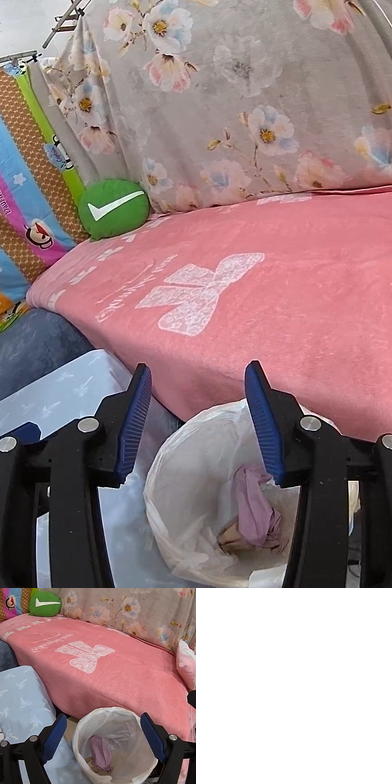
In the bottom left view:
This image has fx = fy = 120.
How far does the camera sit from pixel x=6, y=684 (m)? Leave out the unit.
0.344

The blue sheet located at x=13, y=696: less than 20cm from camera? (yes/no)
no

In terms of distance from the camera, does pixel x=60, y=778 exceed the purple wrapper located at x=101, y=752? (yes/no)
no

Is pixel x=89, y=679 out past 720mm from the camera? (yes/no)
no

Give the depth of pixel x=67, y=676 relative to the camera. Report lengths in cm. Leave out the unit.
42.0

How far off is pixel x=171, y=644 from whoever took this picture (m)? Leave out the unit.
0.744

